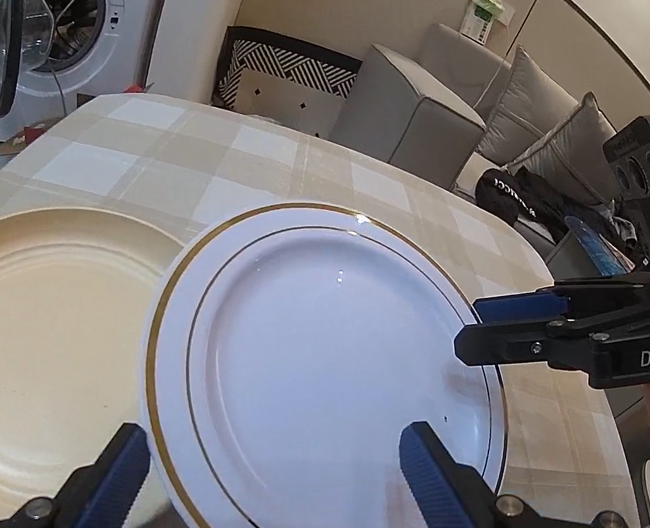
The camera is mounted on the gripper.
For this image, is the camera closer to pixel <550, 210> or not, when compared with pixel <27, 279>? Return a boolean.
False

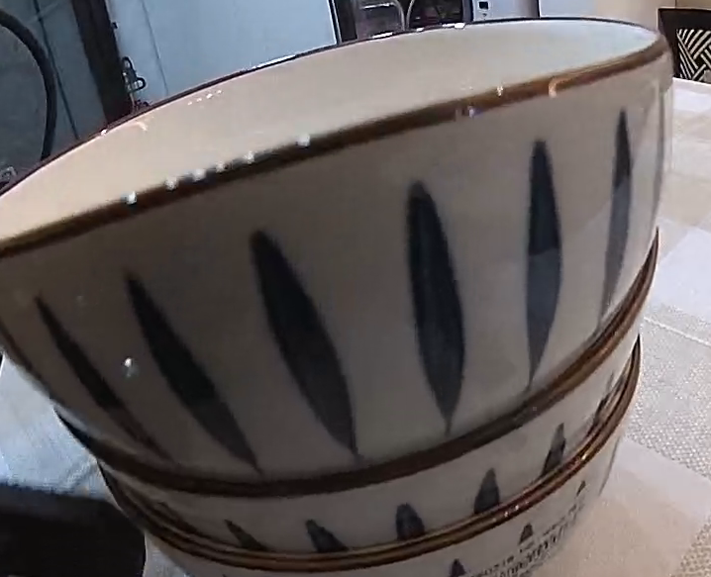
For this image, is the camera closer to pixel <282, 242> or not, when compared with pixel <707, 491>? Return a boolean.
True

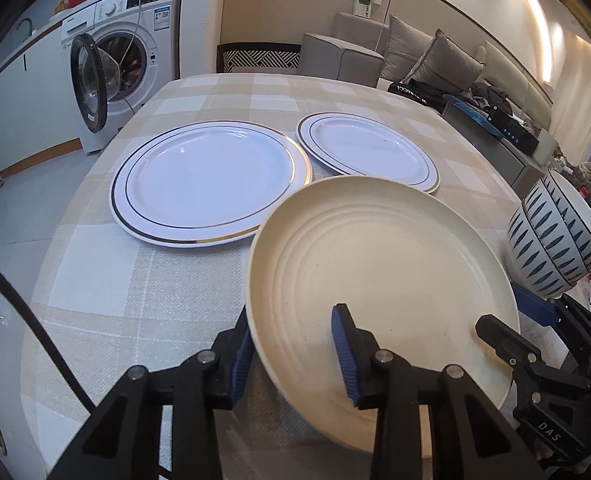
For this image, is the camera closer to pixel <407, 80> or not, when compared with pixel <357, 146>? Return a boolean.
False

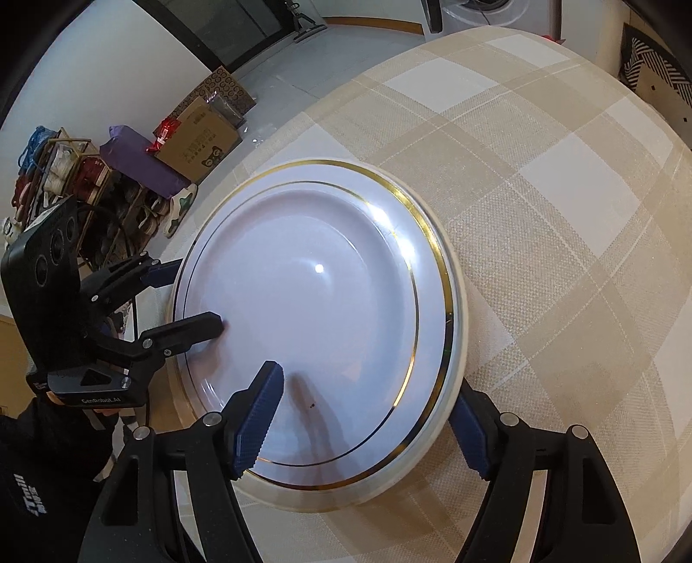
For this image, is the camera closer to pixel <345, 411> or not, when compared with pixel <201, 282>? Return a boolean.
True

